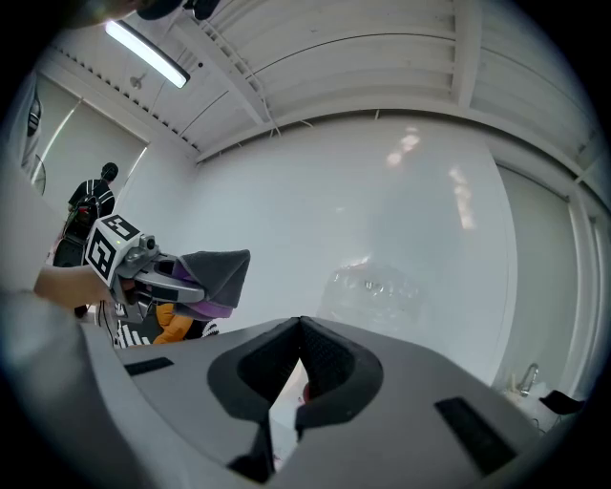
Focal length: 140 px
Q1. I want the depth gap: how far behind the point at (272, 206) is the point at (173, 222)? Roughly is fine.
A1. 0.87 m

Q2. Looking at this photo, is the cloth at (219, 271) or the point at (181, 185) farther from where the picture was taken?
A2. The point at (181, 185)

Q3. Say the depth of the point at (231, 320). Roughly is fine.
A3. 0.94 m

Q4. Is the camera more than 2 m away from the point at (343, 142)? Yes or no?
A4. No

